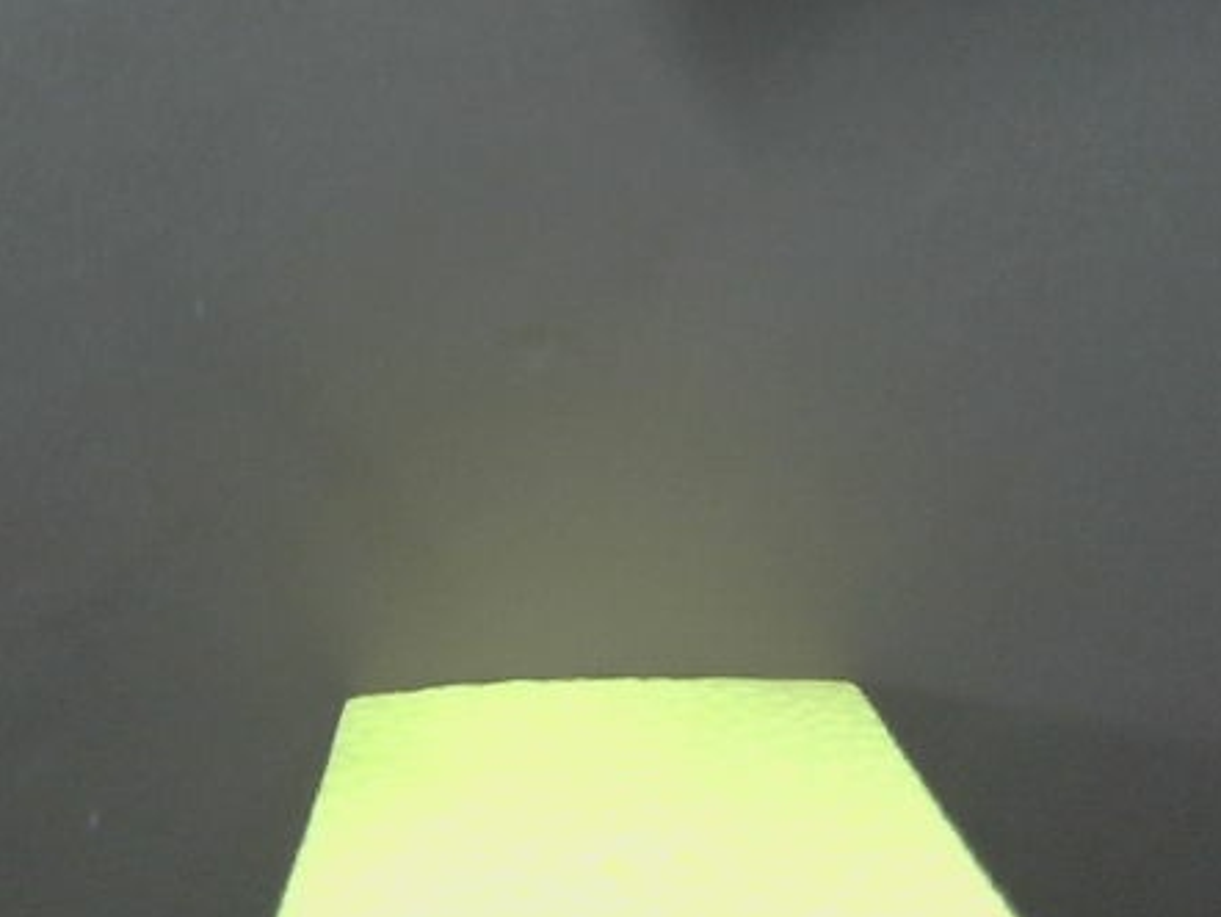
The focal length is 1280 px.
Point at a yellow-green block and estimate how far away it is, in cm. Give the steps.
Position in the image: (647, 832)
Edge pixels: (308, 832), (954, 832)
Span in the image = 954 − 308 = 646 px
Real span ≈ 5.9 cm
Depth = focal length × real span / span in the image = 1280 × 5.9 / 646 = 11.7 cm
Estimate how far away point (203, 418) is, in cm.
14.8
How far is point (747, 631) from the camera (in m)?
0.15
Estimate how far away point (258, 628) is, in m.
0.15
